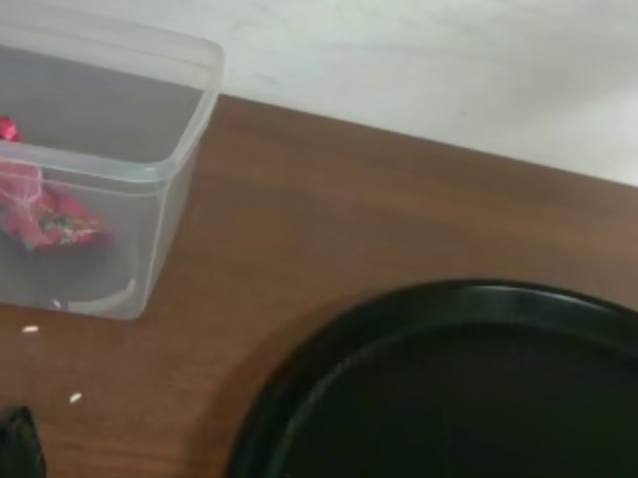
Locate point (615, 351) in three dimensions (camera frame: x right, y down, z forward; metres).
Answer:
(0.187, 0.071, 0.400)

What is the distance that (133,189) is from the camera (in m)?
0.279

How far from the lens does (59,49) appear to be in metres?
0.431

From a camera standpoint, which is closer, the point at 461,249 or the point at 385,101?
the point at 461,249

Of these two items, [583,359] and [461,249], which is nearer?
[583,359]

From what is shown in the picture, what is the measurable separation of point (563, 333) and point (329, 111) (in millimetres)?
315

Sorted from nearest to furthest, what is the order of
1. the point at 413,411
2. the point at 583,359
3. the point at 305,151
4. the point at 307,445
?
the point at 307,445, the point at 413,411, the point at 583,359, the point at 305,151

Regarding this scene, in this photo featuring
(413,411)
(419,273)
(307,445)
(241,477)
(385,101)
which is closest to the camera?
(241,477)

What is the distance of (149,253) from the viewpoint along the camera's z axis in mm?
311

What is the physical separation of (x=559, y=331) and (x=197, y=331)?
0.223 metres

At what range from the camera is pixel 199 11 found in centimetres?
57.0

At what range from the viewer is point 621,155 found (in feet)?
2.053

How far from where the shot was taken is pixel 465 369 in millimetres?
361

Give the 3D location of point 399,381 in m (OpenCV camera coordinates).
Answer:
(0.043, 0.074, 0.343)

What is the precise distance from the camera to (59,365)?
0.312 metres

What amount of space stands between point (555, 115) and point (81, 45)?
422mm

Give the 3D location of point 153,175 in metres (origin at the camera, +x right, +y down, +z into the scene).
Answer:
(-0.069, -0.027, 0.278)

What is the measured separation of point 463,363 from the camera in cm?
36.4

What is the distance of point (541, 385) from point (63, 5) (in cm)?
49.8

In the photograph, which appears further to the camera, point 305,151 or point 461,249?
point 305,151

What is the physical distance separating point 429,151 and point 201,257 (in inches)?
11.18

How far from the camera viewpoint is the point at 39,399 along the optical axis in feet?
0.966

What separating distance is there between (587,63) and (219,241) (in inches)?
15.11
